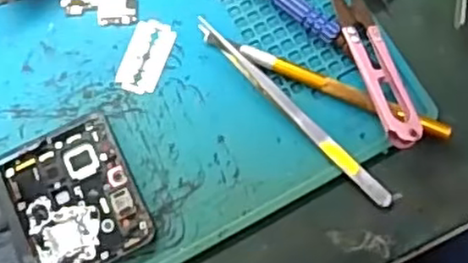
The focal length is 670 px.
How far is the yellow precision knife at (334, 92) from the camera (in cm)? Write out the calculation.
Edges: (240, 50), (451, 135)
Real size parallel to the image plane ≈ 12.0 cm
Size in the image = √((451 - 240)² + (135 - 50)²) = 227 px
Distance from the camera = focal length · real size / size in the image = 670 · 12.0 / 227 = 35.4 cm
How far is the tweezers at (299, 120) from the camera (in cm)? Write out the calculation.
Edges: (197, 19), (391, 205)
Real size parallel to the image plane ≈ 14.2 cm
Size in the image = √((391 - 197)² + (205 - 19)²) = 269 px
Distance from the camera = focal length · real size / size in the image = 670 · 14.2 / 269 = 35.4 cm
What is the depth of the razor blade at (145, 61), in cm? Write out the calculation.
Edges: (160, 21), (130, 92)
Real size parallel to the image plane ≈ 4.3 cm
Size in the image = √((160 - 130)² + (92 - 21)²) = 77 px
Distance from the camera = focal length · real size / size in the image = 670 · 4.3 / 77 = 37.4 cm
